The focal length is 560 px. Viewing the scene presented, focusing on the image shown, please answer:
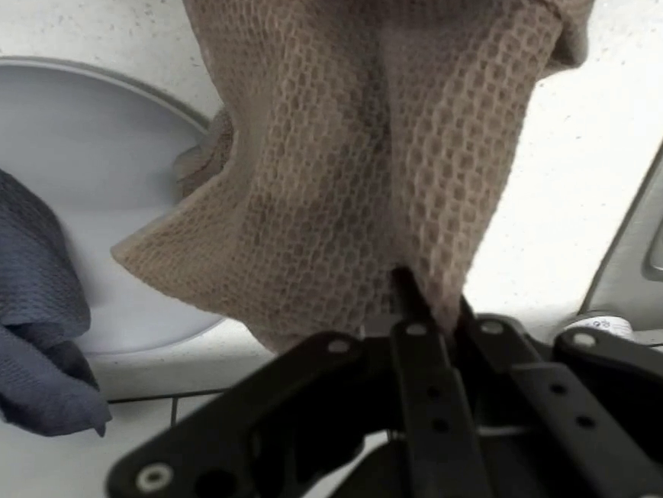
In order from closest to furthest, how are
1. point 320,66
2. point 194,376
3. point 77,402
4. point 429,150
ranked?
point 429,150 < point 320,66 < point 77,402 < point 194,376

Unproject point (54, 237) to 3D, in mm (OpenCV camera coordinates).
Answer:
(-181, -8, 361)

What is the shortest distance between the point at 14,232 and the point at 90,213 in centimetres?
5.0

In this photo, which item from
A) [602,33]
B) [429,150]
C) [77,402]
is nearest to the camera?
[429,150]

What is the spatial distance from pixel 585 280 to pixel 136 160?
390mm

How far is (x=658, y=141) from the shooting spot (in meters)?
0.40

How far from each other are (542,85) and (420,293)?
263 millimetres

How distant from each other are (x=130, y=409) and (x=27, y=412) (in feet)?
0.47

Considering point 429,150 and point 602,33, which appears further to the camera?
point 602,33

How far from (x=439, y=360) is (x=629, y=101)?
33.7cm

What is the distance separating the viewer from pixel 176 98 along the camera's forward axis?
326mm

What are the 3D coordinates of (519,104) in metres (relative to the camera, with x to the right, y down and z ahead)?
(0.047, -0.037, 0.141)

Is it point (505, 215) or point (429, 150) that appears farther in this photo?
point (505, 215)

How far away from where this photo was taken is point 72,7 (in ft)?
0.93

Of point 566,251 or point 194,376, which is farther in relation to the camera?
point 194,376

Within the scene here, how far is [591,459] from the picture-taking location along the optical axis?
3.16 inches

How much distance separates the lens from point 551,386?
98 mm

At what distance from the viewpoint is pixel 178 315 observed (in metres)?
0.45

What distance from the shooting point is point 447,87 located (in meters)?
0.14

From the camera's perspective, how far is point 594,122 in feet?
1.24

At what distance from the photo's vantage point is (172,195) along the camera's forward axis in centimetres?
37.1

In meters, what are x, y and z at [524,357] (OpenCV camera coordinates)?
(0.039, 0.022, 0.114)

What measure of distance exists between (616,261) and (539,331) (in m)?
0.10
